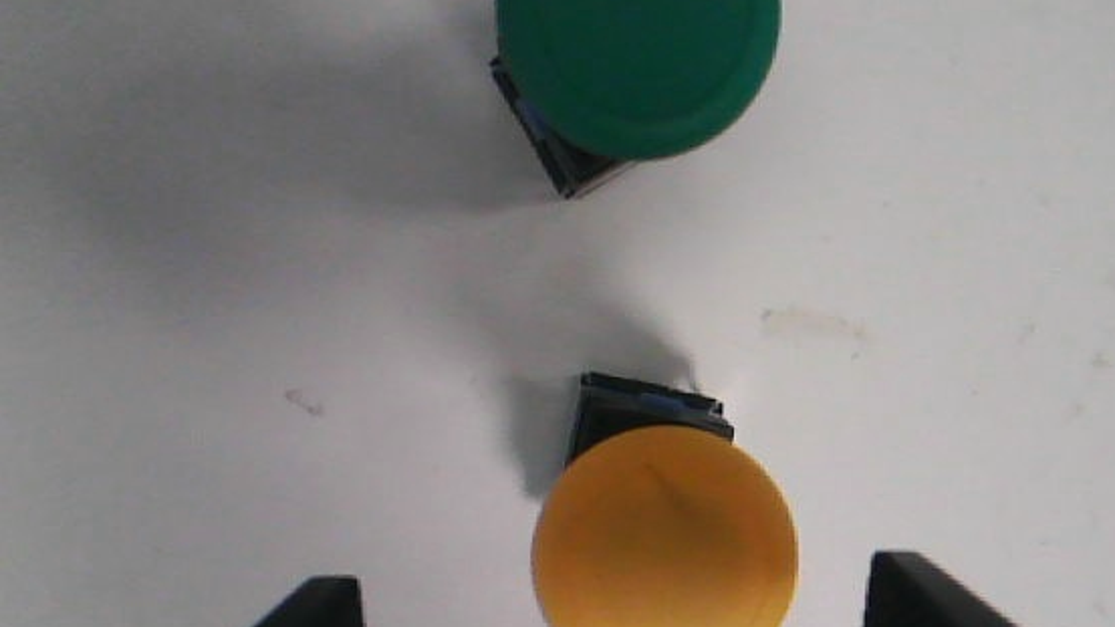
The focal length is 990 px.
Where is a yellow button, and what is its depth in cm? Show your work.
Pixel: (666, 545)
Endpoints: (533, 559), (795, 559)
Size in the image = 795 − 533 = 262 px
Actual size ≈ 3.7 cm
Distance = focal length × actual size / size in the image = 990 × 3.7 / 262 = 14.0 cm
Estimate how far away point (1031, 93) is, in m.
0.22
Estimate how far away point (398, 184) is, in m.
0.20
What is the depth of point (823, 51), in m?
0.21
